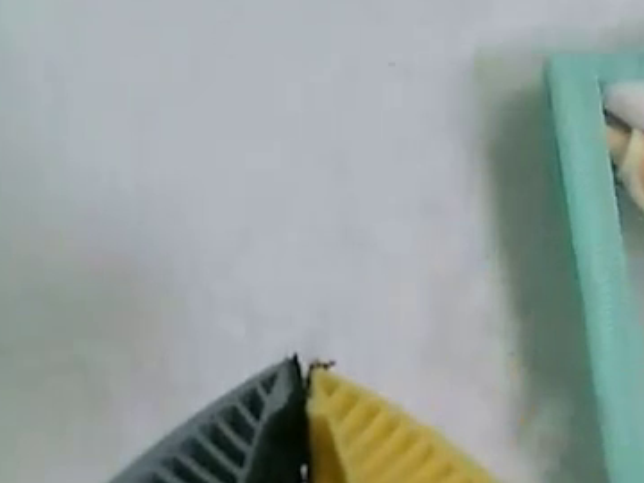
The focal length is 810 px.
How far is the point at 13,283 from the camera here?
0.714ft

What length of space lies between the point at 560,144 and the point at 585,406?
64 mm

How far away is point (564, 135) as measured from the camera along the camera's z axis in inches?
7.34

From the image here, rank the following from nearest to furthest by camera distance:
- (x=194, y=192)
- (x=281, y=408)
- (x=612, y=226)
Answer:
(x=281, y=408) → (x=612, y=226) → (x=194, y=192)

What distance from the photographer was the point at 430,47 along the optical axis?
20.6cm

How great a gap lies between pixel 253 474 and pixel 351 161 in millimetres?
113

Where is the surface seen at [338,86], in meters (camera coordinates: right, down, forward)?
(0.004, -0.040, 0.209)

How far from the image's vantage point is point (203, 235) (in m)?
0.211

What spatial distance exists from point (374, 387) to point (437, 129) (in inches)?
2.64

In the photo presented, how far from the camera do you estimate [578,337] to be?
19.5cm

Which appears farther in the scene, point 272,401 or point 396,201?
point 396,201

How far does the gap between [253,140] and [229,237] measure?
1.02 inches

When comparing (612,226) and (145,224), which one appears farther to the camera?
(145,224)

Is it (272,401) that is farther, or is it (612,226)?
(612,226)

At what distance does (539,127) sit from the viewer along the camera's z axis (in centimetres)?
20.0

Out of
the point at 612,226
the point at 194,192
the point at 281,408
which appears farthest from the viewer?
the point at 194,192

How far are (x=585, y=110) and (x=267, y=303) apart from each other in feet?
0.299

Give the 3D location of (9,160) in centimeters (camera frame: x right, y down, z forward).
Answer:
(-8.3, -2.2, 22.0)

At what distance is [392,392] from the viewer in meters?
0.201

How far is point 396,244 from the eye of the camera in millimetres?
204

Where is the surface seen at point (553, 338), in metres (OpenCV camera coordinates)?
(0.057, 0.024, 0.196)

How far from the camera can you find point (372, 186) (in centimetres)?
20.6

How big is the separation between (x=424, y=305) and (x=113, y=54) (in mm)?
106
